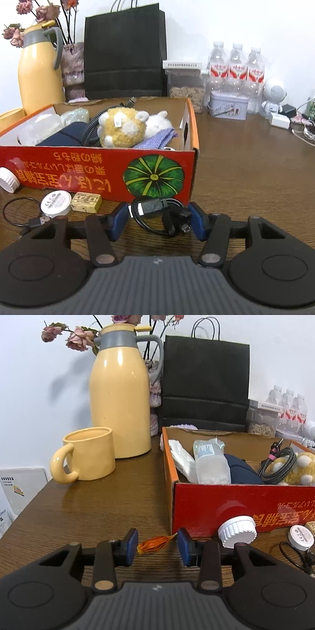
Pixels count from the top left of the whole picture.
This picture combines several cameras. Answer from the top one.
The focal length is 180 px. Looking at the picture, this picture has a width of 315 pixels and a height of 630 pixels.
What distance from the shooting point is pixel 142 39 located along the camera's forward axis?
16.66 inches

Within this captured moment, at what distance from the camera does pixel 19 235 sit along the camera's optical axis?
144 millimetres

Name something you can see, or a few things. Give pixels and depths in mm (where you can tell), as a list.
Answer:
- box (75, 164): 175 mm
- tin (229, 107): 451 mm
- thin cable (34, 222)
- small yellowish block (87, 205): 177 mm
- white cap (8, 179): 185 mm
- yellow plush toy (121, 127): 207 mm

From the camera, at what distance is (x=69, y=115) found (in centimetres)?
33.4

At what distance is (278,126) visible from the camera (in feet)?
1.39

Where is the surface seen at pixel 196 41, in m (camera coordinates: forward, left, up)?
(0.491, -0.127, 0.379)

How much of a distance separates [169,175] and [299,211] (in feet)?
0.58

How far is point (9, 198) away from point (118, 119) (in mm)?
198

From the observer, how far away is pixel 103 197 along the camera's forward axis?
19.7 centimetres

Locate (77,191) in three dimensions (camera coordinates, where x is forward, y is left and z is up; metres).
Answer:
(0.198, 0.095, -0.040)

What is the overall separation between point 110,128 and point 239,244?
19.0 cm

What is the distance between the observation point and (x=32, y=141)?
0.830ft

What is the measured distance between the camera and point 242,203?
19.3cm

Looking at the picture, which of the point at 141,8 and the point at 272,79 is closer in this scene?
the point at 141,8

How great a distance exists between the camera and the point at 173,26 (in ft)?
1.57

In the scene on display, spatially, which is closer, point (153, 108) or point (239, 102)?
point (153, 108)

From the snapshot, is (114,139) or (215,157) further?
(215,157)

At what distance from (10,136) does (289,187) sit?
18.74 inches
